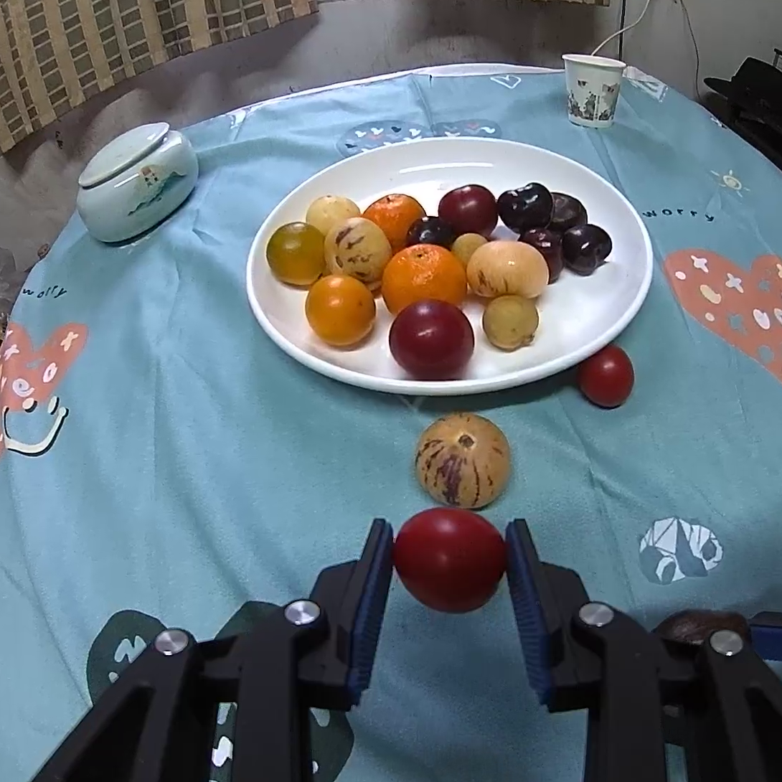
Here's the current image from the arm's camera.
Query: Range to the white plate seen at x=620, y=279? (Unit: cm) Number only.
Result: 24.2
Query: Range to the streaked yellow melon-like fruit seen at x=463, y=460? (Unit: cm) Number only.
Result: 17.6
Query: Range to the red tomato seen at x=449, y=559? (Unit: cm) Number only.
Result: 11.0
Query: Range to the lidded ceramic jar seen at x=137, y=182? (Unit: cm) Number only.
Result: 28.0
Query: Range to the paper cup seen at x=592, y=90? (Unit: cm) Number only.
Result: 35.9
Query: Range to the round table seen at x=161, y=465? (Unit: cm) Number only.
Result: 20.5
